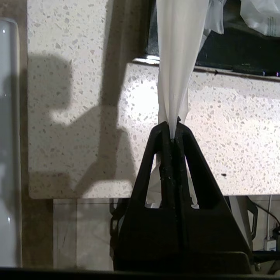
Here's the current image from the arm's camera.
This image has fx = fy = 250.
Give the depth of the counter at 250,128 relative to the camera. Report lengths in centimeters. Reply in plain English.

The distance from the camera to the counter at 250,128 is 29.1 centimetres.

Which of these is closer to the viewer: the spot at pixel 205,128 or the spot at pixel 19,121? Reply in plain English.

Looking at the spot at pixel 205,128 and the spot at pixel 19,121, what sits nearer the lens is the spot at pixel 205,128.

How far back from the lens is the spot at pixel 12,55 in centimeters? Reply in plain English.

The distance between the camera and the spot at pixel 12,55 comes out to 46.2 centimetres.

Work out how far the spot at pixel 93,18 is from the camera's viewpoint. Report lengths in centimeters. Reply in plain English.

The picture puts the spot at pixel 93,18 at a depth of 24.7 centimetres.

